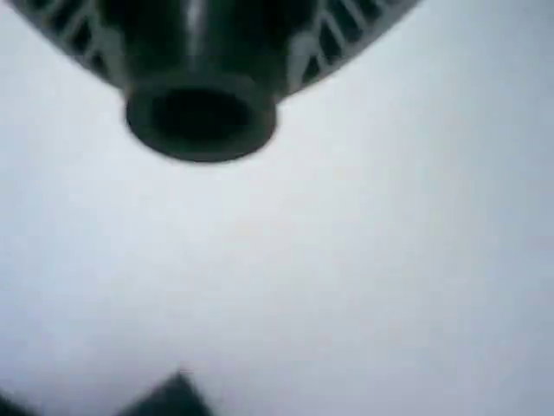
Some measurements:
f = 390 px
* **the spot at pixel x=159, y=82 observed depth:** 6.7 cm.
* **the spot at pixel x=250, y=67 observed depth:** 6.8 cm.
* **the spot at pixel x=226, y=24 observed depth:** 6.7 cm.
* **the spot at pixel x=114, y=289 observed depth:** 22.2 cm.
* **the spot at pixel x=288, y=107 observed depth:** 18.1 cm.
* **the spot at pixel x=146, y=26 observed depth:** 6.8 cm.
